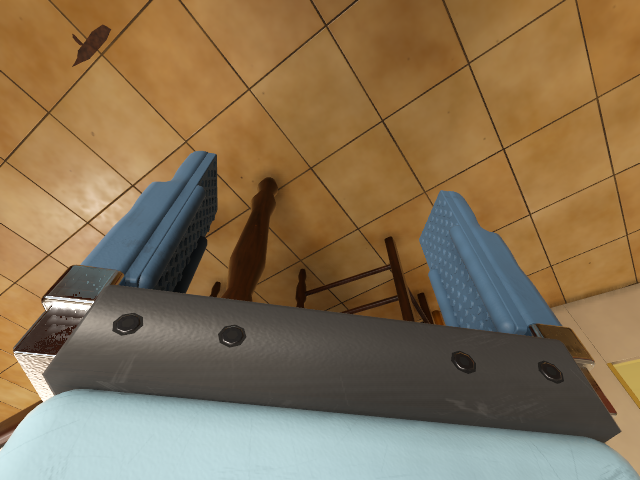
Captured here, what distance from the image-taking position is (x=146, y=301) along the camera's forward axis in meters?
0.063

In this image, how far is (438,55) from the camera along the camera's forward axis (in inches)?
36.65

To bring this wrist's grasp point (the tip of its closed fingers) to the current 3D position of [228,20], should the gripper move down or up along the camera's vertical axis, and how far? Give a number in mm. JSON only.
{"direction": "up", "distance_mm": 551}

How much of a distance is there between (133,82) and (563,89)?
1230mm

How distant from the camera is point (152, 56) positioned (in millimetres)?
939

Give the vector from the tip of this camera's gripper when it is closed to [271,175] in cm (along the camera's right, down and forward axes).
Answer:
(-16.6, -19.9, 99.8)

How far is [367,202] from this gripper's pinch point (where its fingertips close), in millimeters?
1076

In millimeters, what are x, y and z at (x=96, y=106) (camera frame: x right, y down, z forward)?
(-666, -398, 1021)

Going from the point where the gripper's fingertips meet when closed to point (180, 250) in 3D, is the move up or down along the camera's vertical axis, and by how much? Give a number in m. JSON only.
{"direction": "down", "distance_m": 0.021}

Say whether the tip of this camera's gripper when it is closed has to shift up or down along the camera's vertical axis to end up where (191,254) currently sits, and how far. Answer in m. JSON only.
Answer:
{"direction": "down", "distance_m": 0.023}

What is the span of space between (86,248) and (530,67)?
1634mm

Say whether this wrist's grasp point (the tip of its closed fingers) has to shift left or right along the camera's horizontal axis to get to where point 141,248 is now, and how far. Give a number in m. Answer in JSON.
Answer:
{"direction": "left", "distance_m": 0.049}

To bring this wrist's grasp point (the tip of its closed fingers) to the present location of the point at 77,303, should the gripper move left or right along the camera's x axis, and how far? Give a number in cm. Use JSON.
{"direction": "left", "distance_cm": 5.3}

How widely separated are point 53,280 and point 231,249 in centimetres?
80.3

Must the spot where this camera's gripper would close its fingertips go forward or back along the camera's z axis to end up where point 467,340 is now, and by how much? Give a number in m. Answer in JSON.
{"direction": "back", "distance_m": 0.083}

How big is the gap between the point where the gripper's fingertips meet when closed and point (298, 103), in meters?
0.942

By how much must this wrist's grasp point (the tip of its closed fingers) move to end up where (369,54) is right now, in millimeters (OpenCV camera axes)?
(132, -486, 779)

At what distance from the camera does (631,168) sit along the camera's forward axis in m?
1.123

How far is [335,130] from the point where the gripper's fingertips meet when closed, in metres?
0.960

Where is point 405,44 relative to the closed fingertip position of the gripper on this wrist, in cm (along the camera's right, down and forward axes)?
(22.6, -50.5, 76.3)
